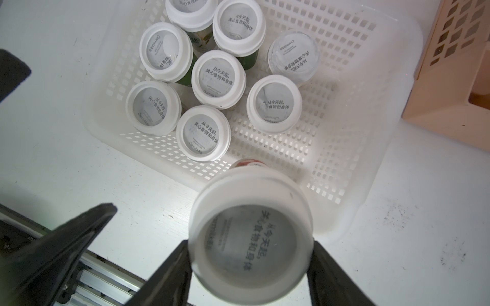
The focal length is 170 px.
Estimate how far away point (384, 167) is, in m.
0.285
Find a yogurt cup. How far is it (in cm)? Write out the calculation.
Position in the image: (218, 72)
Edges: (192, 71), (244, 88)
Apparent size = sqrt((244 - 192)^2 + (88 - 71)^2) = 55 px
Actual size: about 7.0 cm
Distance from the camera = focal length * actual size / apparent size = 170 * 7.0 / 55 = 21.6 cm
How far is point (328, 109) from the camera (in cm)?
29.0
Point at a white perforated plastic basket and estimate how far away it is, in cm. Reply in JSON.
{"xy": [329, 153], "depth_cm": 25.6}
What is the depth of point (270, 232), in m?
0.087
